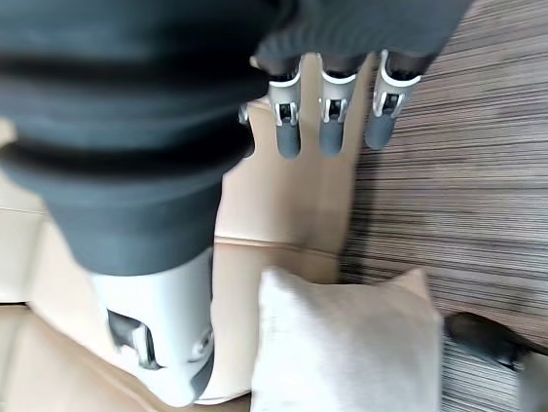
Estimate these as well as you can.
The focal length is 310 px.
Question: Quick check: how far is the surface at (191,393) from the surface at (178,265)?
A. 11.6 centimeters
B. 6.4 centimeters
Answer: A. 11.6 centimeters

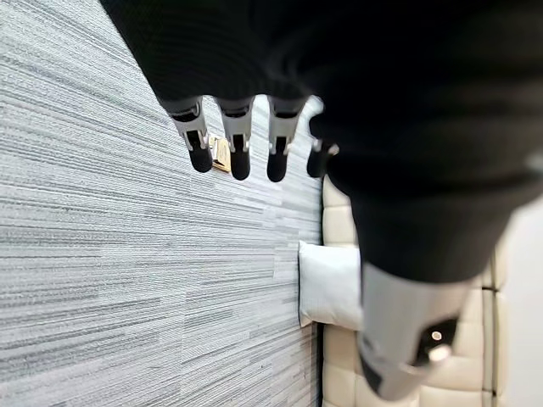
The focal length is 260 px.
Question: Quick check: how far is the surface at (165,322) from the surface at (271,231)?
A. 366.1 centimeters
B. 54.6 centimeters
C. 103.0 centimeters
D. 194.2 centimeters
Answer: B. 54.6 centimeters

